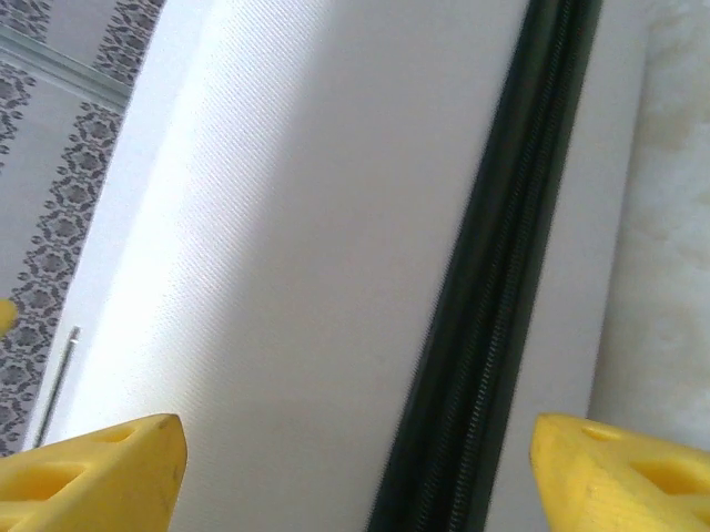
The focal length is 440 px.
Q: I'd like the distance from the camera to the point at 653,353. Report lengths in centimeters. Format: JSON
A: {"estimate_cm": 20.9}
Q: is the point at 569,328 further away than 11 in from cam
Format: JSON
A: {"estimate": false}
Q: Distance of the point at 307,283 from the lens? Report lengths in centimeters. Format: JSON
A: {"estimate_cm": 12.5}
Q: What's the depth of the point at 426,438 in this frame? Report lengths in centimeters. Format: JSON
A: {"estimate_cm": 13.7}
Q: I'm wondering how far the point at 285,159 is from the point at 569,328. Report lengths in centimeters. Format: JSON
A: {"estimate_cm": 14.1}
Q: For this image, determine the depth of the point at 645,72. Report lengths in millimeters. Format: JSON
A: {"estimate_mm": 249}
